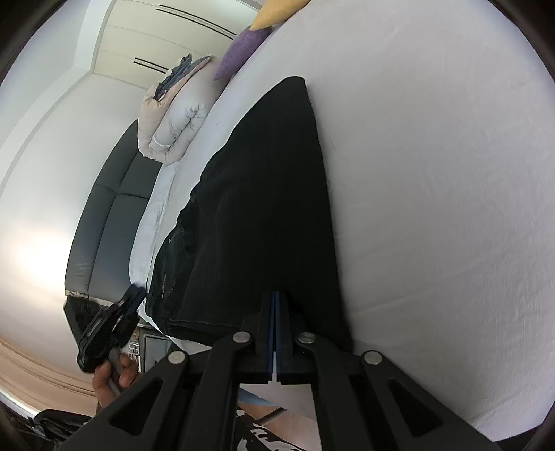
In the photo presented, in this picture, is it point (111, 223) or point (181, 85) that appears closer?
point (181, 85)

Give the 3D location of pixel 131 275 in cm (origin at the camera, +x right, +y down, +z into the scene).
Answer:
(-81.4, 22.5, 98.1)

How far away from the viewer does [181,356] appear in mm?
66

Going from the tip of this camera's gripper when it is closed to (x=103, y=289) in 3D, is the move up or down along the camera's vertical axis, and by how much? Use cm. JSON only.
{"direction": "down", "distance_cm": 31.0}

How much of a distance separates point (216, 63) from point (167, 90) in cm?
33.7

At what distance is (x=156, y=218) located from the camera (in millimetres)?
1015

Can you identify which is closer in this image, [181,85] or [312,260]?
[312,260]

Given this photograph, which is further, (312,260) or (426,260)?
(312,260)

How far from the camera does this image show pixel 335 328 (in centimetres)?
9.6

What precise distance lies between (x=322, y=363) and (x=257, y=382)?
0.03 m

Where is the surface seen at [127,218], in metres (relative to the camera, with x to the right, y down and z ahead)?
(-1.065, -0.123, 1.249)

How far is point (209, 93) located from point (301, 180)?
3.364 ft

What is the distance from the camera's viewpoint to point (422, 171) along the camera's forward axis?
81 mm

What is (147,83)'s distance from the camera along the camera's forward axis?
1.58 m

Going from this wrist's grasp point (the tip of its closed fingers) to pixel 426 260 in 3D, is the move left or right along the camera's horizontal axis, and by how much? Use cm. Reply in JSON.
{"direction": "right", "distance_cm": 6.0}

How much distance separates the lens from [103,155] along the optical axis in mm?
1291

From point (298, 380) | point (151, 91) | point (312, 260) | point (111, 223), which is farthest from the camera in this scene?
point (111, 223)

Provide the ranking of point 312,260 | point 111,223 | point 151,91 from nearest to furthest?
point 312,260 → point 151,91 → point 111,223

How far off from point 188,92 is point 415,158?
1107 millimetres

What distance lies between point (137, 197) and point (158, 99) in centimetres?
79.1

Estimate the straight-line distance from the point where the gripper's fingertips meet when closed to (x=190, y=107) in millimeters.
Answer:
1032

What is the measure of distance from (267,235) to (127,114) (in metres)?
2.33

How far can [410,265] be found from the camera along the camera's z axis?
0.08 m

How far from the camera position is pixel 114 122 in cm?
139.1

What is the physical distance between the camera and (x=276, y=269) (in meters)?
0.14

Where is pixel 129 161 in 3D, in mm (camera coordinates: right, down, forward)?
(-1189, -604, 1355)

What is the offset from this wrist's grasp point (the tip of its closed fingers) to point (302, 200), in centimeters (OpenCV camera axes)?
(1.6, -5.9, 0.5)
